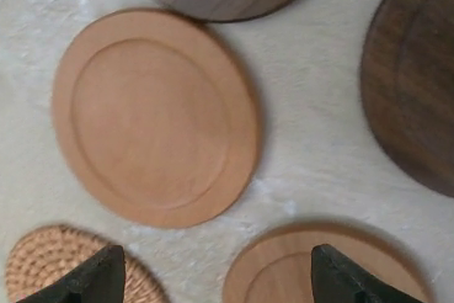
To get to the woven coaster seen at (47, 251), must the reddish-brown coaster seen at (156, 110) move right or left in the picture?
Left.

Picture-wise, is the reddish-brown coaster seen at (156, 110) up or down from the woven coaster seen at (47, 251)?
Up.

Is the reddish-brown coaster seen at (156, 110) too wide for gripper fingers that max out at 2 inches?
Yes.

